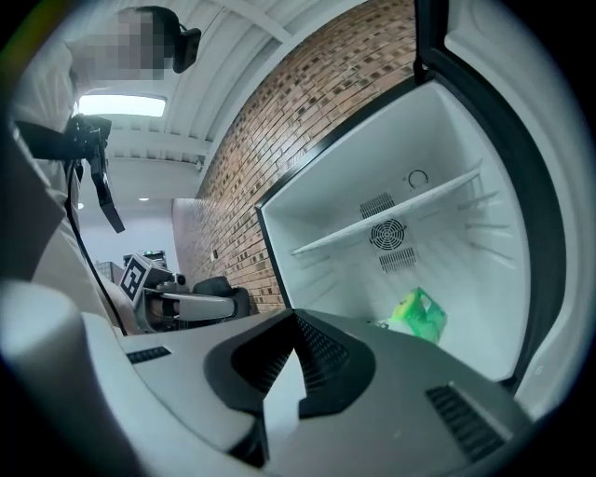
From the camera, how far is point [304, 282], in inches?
12.3 inches
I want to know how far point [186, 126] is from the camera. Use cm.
112.9 centimetres
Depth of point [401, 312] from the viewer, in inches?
8.3 inches
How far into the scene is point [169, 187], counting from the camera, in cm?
149.5 centimetres
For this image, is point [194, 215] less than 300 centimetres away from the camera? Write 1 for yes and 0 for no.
1
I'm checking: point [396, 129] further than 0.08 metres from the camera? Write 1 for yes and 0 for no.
1
